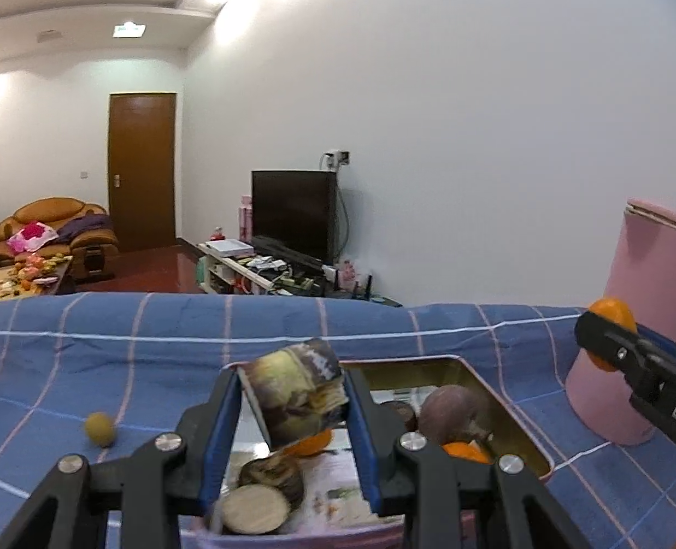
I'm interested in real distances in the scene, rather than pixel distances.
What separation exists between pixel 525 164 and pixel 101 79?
4391mm

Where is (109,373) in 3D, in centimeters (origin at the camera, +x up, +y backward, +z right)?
(-8.8, -24.1, -20.4)

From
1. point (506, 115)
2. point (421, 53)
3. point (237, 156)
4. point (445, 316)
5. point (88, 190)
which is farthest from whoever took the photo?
point (88, 190)

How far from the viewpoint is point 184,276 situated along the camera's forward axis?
2994mm

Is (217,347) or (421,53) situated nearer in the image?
(217,347)

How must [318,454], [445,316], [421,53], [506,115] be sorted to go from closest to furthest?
1. [318,454]
2. [445,316]
3. [506,115]
4. [421,53]

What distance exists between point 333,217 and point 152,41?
3722mm

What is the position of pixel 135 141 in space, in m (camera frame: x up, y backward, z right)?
(1.695, -3.338, -2.418)

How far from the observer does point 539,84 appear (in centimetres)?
85.2

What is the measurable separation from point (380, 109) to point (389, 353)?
1.398 metres

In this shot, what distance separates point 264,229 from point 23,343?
5.926ft

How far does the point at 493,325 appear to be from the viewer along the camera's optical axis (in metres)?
0.333

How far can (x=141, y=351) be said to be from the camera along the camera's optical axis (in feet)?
0.847

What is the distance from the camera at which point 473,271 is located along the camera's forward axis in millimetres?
1192

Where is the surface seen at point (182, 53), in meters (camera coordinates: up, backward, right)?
(3.004, -3.383, -1.922)

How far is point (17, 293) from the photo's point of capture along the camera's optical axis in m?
1.092

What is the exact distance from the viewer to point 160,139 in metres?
3.555

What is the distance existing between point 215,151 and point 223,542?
3.273 metres

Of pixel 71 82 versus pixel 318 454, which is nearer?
pixel 318 454

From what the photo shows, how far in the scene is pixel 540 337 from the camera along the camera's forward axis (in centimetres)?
33.2

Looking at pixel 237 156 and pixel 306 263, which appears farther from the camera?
pixel 237 156

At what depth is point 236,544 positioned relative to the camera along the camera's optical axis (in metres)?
0.102

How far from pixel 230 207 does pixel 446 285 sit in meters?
2.073
